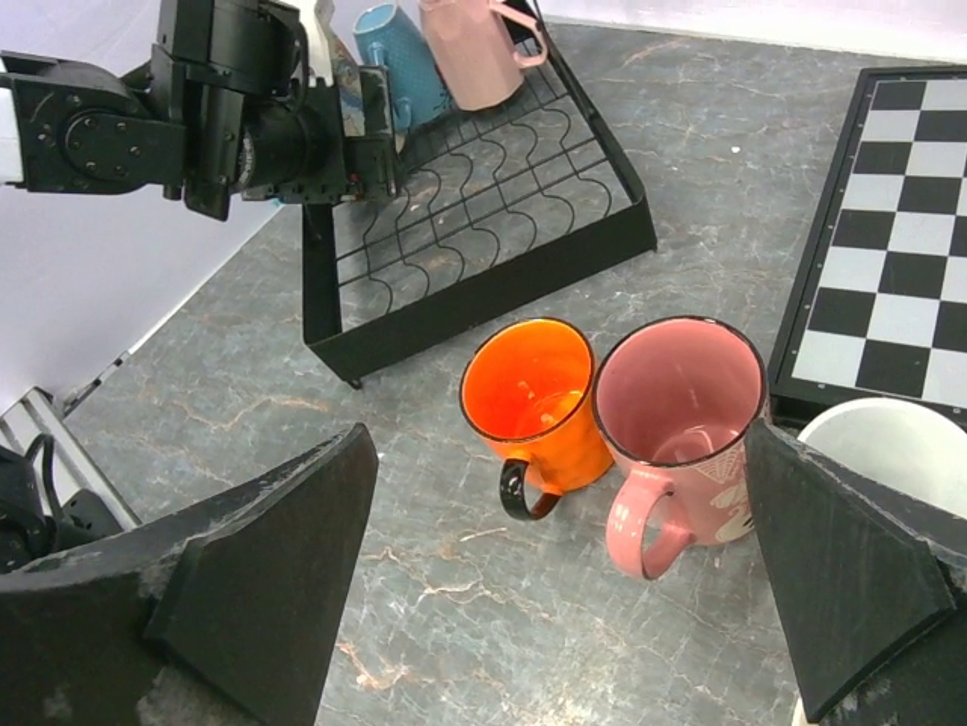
Which side of the orange cup at [529, 369] is the midpoint between the coral-patterned cup at [682, 389] and the orange cup at [529, 369], right or left?
A. right
B. left
Answer: A. right
Which side edge, right or left, could the checkerboard at [934, 316] reach with the shorter sideways trip?
A. left
B. right
Answer: B. right
If sunlight bounced off a mirror at the orange cup at [529, 369] and landed on the coral-patterned cup at [682, 389], which way in the frame would the reflected light travel, left or right?
A. right
B. left
Answer: A. right
Which side of the checkerboard at [934, 316] do I nudge, left or right, so it ends up farther from the middle of the image?
A. left
B. right
Answer: A. left
